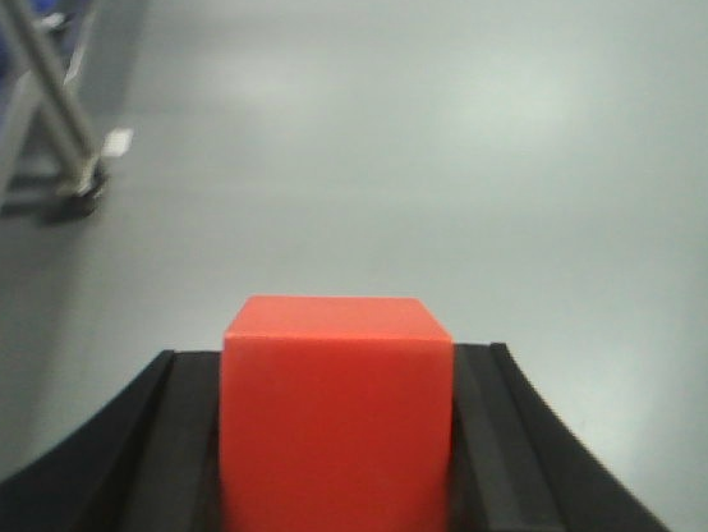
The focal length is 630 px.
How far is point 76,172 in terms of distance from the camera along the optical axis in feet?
3.877

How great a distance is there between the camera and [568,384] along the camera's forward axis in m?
1.166

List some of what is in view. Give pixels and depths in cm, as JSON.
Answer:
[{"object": "small red cube", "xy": [336, 449], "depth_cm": 9.8}]

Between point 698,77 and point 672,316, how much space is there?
626mm

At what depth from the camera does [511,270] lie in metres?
1.258

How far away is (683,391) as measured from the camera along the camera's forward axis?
1.171 metres

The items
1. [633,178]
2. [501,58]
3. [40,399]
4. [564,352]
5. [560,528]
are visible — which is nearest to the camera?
[560,528]

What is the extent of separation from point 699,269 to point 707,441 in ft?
1.097

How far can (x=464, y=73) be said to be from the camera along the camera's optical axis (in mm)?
1481

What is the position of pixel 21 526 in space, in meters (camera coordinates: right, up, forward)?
(-0.034, -0.027, 0.066)

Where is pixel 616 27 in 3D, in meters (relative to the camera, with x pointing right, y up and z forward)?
(0.642, 0.585, 1.557)

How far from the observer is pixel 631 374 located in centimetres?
118.0

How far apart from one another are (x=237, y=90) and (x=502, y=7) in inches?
27.73

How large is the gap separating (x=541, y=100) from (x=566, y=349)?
0.590 metres

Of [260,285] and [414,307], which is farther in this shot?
[260,285]

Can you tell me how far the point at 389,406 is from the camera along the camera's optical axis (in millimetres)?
98

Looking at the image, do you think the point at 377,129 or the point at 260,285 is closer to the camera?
the point at 260,285

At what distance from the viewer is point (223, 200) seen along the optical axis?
51.07 inches
